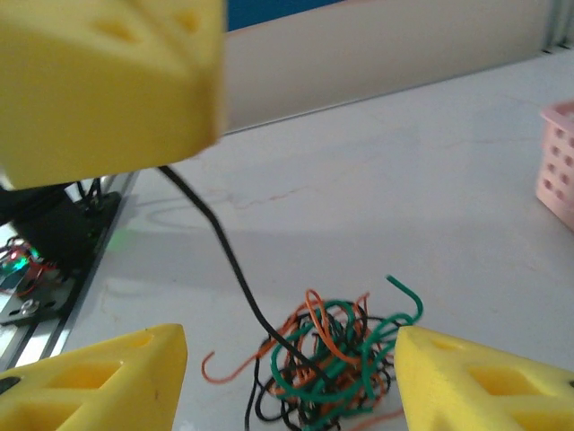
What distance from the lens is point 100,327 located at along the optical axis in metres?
0.300

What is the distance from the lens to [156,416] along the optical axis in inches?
3.01

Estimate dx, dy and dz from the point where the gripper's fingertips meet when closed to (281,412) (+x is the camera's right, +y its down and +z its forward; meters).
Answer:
(-0.004, 0.084, 0.116)

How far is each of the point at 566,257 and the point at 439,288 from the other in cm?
9.5

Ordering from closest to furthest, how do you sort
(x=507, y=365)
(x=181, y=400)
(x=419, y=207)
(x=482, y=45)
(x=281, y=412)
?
1. (x=507, y=365)
2. (x=281, y=412)
3. (x=181, y=400)
4. (x=419, y=207)
5. (x=482, y=45)

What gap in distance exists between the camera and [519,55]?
63.0 centimetres

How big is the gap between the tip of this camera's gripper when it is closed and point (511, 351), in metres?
0.188

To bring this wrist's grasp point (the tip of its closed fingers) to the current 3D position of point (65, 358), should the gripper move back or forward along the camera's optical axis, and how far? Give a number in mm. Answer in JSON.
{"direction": "back", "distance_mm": 23}

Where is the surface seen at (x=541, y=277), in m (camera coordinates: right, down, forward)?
(0.181, 0.044, 0.247)

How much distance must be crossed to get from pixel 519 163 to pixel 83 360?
399 mm

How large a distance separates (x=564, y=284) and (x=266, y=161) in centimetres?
33.3

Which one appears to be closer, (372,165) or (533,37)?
(372,165)

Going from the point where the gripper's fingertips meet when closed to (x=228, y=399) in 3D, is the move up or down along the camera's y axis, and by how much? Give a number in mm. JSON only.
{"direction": "down", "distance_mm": 85}

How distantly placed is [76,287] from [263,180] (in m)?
0.227

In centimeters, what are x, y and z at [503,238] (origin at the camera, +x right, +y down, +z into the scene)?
(17.5, 1.8, 28.1)

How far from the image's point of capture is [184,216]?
0.404 metres

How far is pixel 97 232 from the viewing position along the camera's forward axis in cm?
40.4

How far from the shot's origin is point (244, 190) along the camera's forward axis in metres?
0.419

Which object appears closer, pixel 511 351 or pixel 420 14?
pixel 511 351

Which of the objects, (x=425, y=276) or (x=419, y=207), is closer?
(x=425, y=276)

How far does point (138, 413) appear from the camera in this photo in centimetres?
6.8

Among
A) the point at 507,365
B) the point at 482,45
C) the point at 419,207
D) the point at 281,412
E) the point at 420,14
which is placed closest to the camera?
the point at 507,365

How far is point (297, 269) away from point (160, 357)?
0.752 ft

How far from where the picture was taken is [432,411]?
0.072m

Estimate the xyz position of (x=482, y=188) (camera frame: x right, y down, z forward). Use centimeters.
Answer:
(18.7, -2.6, 33.3)

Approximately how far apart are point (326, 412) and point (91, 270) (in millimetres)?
286

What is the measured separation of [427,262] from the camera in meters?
0.279
